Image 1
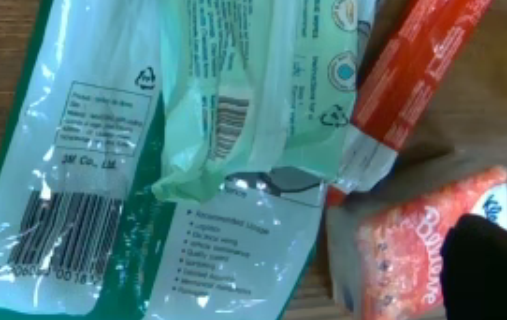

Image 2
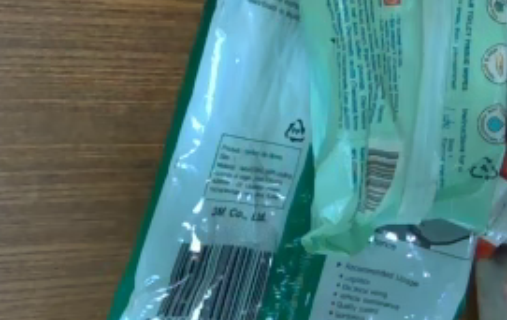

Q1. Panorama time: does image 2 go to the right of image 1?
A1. no

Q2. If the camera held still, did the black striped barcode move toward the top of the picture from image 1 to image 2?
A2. no

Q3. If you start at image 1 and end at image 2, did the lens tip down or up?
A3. up

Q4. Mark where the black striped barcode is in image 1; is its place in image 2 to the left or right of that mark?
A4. right

